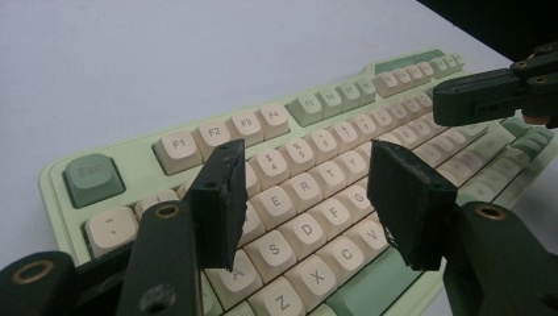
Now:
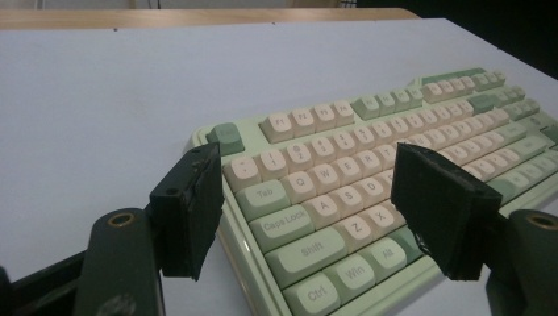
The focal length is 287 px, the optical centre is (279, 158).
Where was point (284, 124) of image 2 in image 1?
[186, 146]
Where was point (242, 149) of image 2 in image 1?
[122, 190]
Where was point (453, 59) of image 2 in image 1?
[409, 38]
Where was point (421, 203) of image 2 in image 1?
on the gripper
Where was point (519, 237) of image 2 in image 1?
on the gripper
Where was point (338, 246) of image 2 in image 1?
out of view
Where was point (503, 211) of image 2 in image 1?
hidden
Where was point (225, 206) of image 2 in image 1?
hidden
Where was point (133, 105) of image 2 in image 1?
out of view
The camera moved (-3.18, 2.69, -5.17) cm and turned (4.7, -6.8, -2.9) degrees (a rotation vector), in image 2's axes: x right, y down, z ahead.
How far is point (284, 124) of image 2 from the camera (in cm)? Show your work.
Match in image 1: (186, 146)
Lens distortion: small
Corrected for the turn = (186, 146) rotated by (-4.7, 6.8, 2.9) degrees = (223, 166)
Parallax in x = 223 - 284 = -61 px
Pixels from centre = 223 - 279 = -56 px
Depth = (focal length · move right - pixels from centre · move ahead) / parallax = (287 · (-3.18) - (-56) · (-5.17)) / (-61) = (-912.66 - 289.52) / (-61) = -1202.18 / (-61) = 19.7 cm
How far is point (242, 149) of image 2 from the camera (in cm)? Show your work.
Match in image 1: (122, 190)
Lens distortion: small
Corrected for the turn = (122, 190) rotated by (-4.7, 6.8, 2.9) degrees = (160, 205)
Parallax in x = 160 - 242 = -82 px
Pixels from centre = 160 - 279 = -119 px
Depth = (focal length · move right - pixels from centre · move ahead) / parallax = (287 · (-3.18) - (-119) · (-5.17)) / (-82) = (-912.66 - 615.23) / (-82) = -1527.89 / (-82) = 18.6 cm
